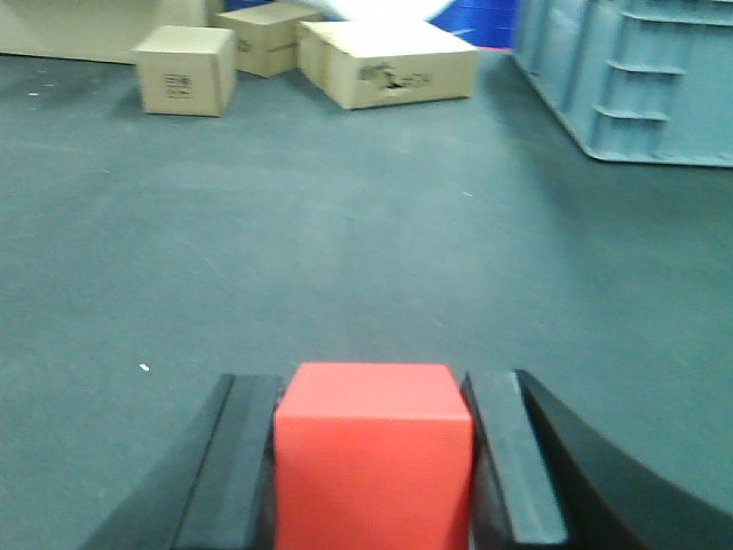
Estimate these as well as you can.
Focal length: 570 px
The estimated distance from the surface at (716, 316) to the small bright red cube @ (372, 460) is five hundred forty-seven millimetres.
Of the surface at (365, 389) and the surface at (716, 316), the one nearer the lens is the surface at (365, 389).
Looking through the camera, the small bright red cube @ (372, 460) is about ninety-two millimetres away.
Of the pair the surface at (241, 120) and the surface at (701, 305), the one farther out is the surface at (241, 120).
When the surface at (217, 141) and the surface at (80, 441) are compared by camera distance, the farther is the surface at (217, 141).
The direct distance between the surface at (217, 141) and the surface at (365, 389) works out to seven hundred fifty-two millimetres.
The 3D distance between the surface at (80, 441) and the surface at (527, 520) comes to three hundred eighty-nine millimetres.
